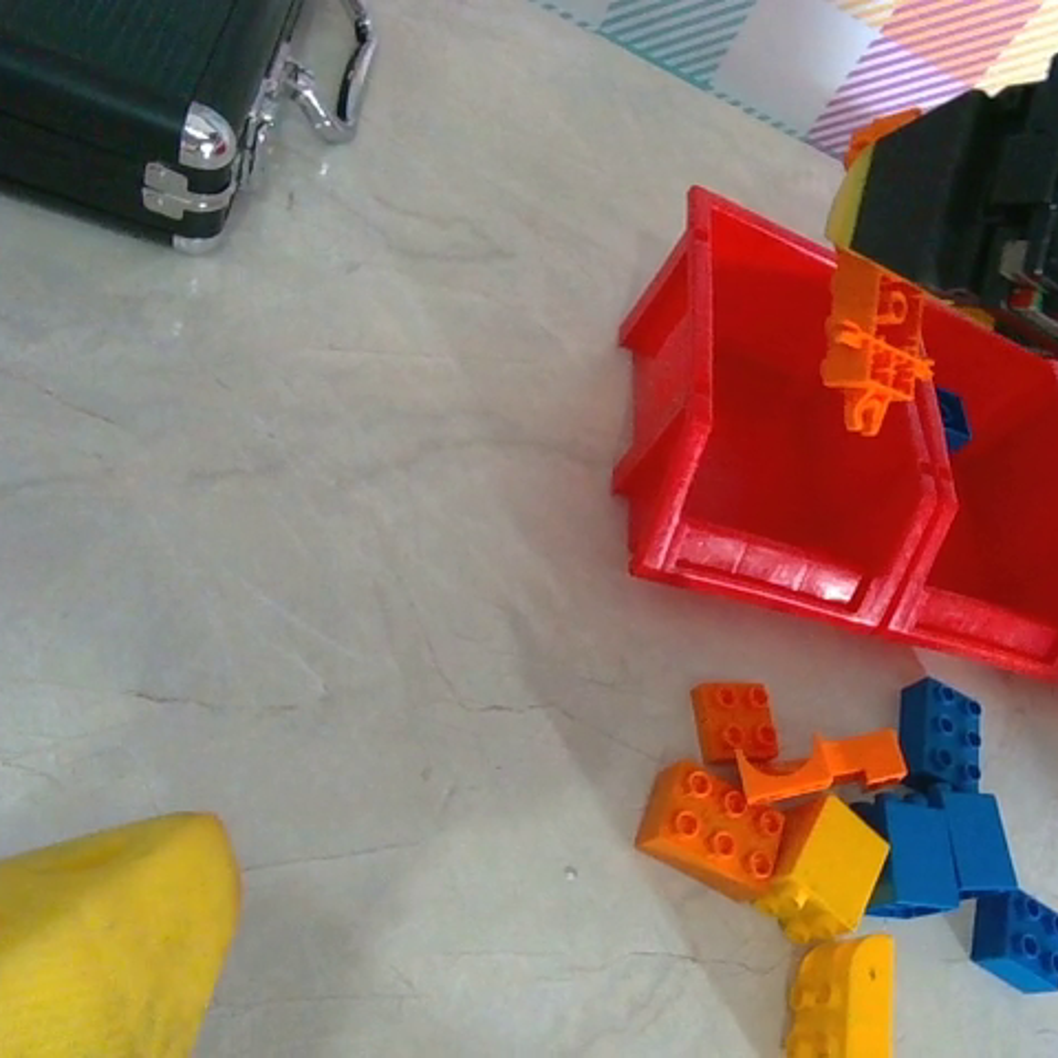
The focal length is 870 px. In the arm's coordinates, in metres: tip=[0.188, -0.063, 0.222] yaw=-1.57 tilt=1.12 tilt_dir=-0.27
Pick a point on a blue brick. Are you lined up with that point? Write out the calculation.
Blue brick: pixel (1017, 937)
Going straight down, the gripper lands at: (311, 1016)
Offset right in the image ≈ 0.265 m
Offset up in the image ≈ 0.036 m
Image right, in the arm's axes = (cos(yaw), sin(yaw)) = (cos(-1.57), sin(-1.57)) = (0.001, -1.000)
Image up, in the arm's axes = (-sin(yaw), cos(yaw)) = (1.000, 0.001)
Move = offset right × image right + offset up × image up = 0.265 × (0.001, -1.000) + 0.036 × (1.000, 0.001) = (0.036, -0.265) m
Target = tip + move = (0.188, -0.063) + (0.036, -0.265) = (0.224, -0.328) m
Length of the move = √(0.036² + (-0.265)²) = 0.267 m
Lined up (within 0.02 m)? 0.267 ≥ 0.02, so no
